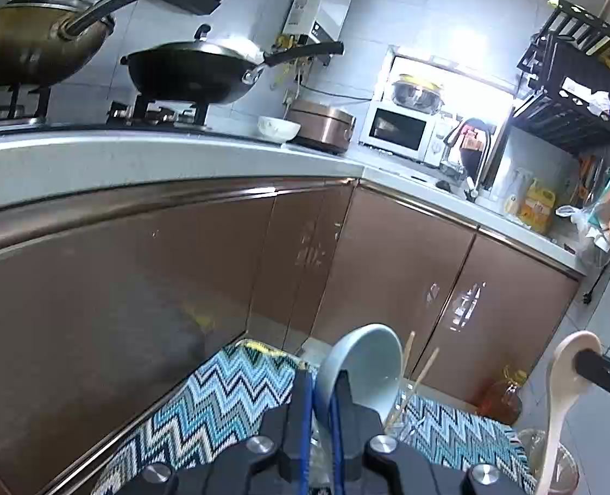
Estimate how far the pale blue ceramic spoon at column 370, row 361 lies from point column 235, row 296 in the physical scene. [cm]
roughly 49 cm

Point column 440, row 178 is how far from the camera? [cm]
It's 152 cm away.

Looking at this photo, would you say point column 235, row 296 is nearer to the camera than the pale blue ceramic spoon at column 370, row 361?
no

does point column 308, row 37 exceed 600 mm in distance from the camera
yes

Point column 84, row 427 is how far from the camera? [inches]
Depth: 12 in.

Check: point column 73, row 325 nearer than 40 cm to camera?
yes

